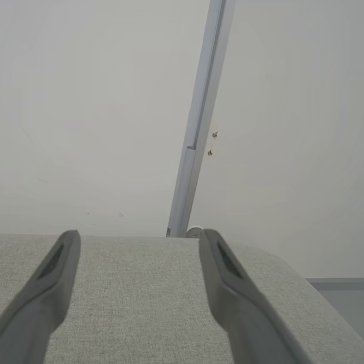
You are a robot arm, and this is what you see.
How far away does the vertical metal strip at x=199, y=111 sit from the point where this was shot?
576 millimeters
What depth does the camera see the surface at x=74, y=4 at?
433 millimeters
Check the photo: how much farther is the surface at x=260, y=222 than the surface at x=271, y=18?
214 millimeters
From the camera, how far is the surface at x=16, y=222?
532 millimeters
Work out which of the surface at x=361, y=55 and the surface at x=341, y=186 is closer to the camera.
the surface at x=361, y=55
